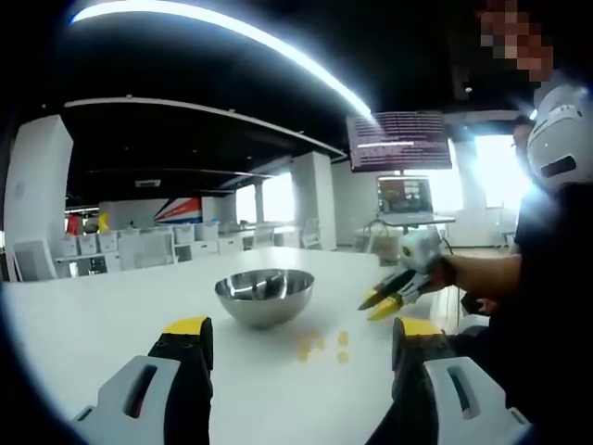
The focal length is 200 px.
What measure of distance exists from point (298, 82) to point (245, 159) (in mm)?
2967

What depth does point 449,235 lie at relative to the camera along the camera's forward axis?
3474 mm

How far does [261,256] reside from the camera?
1140 millimetres

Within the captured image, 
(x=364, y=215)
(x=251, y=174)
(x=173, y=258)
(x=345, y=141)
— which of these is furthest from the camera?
(x=251, y=174)

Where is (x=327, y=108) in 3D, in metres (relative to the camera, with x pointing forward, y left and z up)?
(2.936, -0.434, 2.048)

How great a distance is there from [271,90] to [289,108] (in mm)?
604

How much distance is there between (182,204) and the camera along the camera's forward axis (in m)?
5.813

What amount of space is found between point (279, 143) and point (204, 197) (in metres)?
3.446

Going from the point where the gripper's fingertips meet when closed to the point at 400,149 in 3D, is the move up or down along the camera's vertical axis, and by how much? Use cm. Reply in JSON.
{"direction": "up", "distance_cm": 46.6}

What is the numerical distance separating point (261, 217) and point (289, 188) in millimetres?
1181

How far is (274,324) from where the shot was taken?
311 millimetres

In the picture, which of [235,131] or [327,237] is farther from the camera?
[327,237]

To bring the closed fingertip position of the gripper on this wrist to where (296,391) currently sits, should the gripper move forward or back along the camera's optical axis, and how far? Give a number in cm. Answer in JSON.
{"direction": "forward", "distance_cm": 5.4}

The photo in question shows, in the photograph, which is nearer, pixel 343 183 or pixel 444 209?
pixel 444 209

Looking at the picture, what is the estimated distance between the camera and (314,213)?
467.8cm

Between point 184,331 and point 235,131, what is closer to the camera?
point 184,331

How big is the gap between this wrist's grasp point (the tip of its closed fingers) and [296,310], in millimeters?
212

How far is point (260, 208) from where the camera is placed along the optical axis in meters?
5.626

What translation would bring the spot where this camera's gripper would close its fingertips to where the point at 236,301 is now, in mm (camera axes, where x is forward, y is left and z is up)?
(158, 101, -68)

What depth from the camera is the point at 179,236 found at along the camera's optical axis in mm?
2119

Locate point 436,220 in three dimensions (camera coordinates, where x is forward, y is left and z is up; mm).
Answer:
(777, -641, 30)

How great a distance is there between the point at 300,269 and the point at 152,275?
695mm

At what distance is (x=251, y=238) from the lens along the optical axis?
2.914m

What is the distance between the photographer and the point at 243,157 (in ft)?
15.152

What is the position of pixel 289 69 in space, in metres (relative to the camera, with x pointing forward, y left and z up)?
(1.919, 0.165, 2.019)

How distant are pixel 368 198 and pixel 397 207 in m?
3.929

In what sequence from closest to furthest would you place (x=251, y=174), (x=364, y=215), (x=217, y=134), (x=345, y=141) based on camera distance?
(x=217, y=134) → (x=345, y=141) → (x=364, y=215) → (x=251, y=174)
